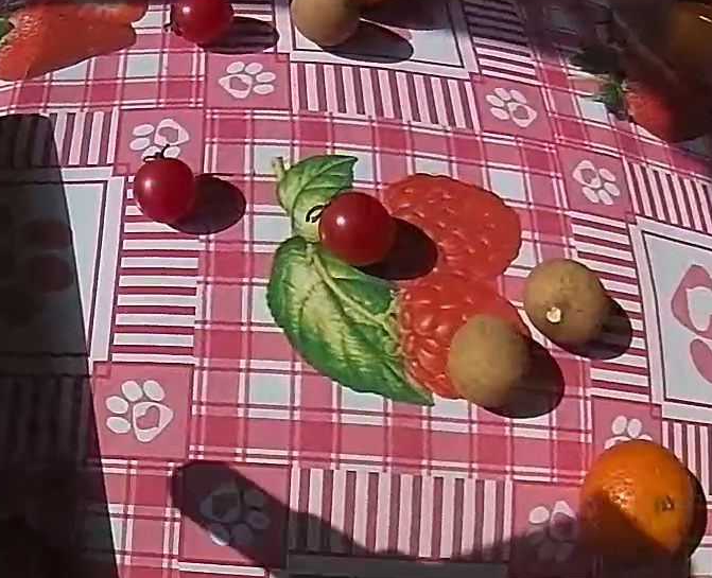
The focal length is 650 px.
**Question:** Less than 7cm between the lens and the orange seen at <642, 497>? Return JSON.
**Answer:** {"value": false}

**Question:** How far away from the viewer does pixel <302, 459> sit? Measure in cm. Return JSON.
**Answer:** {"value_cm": 18}

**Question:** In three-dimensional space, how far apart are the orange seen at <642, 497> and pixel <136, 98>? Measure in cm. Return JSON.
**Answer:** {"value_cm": 20}

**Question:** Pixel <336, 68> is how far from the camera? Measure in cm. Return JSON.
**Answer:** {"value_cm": 23}

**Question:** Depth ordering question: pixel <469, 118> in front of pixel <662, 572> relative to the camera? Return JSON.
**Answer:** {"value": false}

